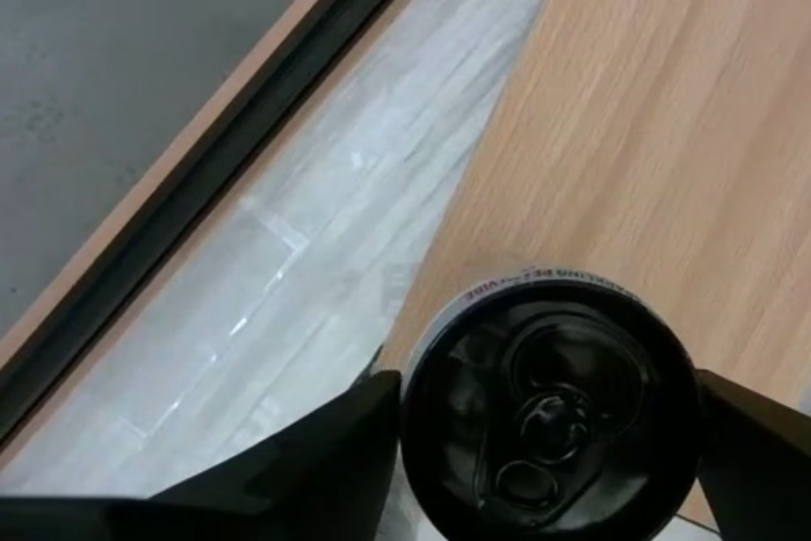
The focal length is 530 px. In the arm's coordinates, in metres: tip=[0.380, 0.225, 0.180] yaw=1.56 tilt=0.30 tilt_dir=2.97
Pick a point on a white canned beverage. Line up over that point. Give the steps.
White canned beverage: at (550, 433)
Where the gripper would land: (535, 391)
Offset right in the image ≈ 0.000 m
Offset up in the image ≈ -0.004 m
Image right, in the arm's axes = (cos(yaw), sin(yaw)) = (cos(1.56), sin(1.56)) = (0.011, 1.000)
Image up, in the arm's axes = (-sin(yaw), cos(yaw)) = (-1.000, 0.011)
Move = offset right × image right + offset up × image up = 0.000 × (0.011, 1.000) + (-0.004) × (-1.000, 0.011) = (0.004, 0.000) m
New position = tip + move = (0.380, 0.225) + (0.004, 0.000) = (0.384, 0.225) m
Length of the move = √(0.004² + 0.000²) = 0.004 m
Lined up before the move (within 0.02 m)? 0.004 < 0.02, so yes
